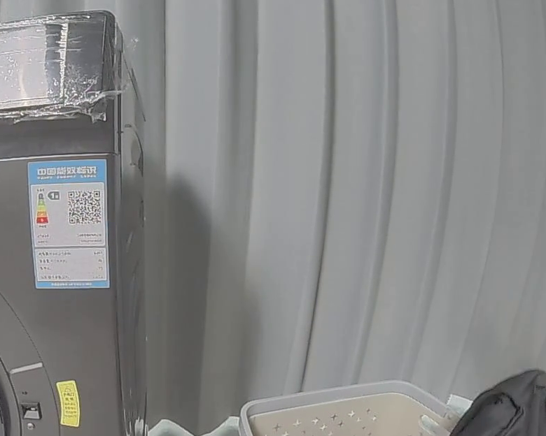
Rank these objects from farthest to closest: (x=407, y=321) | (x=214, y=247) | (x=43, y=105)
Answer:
(x=407, y=321), (x=214, y=247), (x=43, y=105)

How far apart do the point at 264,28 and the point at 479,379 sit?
133.0 cm

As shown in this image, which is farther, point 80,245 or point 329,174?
point 329,174

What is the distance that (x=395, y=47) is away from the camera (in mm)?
960

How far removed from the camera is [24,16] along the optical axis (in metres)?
0.680

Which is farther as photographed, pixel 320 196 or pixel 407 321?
pixel 407 321

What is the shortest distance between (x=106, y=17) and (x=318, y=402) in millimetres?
643

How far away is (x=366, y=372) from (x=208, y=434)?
1.717ft

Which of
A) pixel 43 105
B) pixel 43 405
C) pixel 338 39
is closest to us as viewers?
pixel 43 105

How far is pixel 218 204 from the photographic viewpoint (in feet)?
2.744

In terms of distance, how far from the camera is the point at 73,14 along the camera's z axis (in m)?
0.267

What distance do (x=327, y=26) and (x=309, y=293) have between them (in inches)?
25.56

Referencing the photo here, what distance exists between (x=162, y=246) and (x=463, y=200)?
35.10 inches

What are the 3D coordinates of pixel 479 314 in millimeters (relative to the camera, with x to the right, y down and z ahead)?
(739, 295, 1219)

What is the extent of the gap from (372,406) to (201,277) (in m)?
0.475

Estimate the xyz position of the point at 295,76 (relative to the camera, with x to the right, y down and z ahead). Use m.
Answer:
(0.062, -0.344, 0.905)

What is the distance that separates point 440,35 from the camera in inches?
39.21

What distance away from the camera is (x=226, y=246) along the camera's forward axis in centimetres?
87.5

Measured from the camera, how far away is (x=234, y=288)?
2.990 ft

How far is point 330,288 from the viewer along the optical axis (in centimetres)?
101.0

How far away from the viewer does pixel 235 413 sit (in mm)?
979

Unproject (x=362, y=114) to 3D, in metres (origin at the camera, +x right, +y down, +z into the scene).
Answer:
(0.231, -0.267, 0.964)

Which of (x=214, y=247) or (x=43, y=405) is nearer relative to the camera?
(x=43, y=405)
